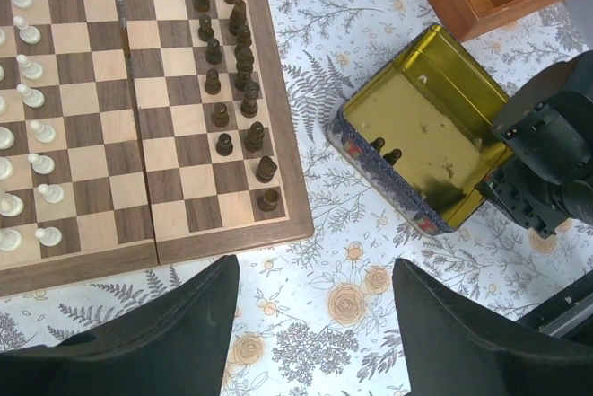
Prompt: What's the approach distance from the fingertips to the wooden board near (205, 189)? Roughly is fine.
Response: It's 0.17 m.

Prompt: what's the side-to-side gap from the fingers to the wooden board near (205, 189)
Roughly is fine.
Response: 0.11 m to the left.

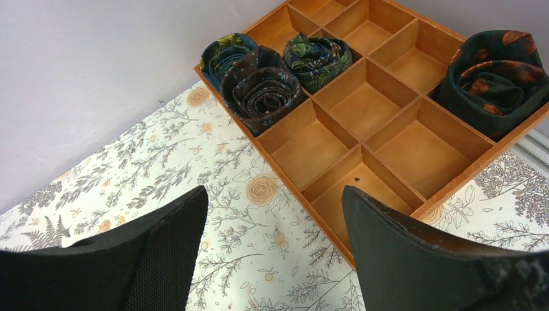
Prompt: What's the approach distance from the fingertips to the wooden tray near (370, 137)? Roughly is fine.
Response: It's 0.13 m.

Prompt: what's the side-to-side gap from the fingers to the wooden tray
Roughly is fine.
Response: 0.10 m to the right.

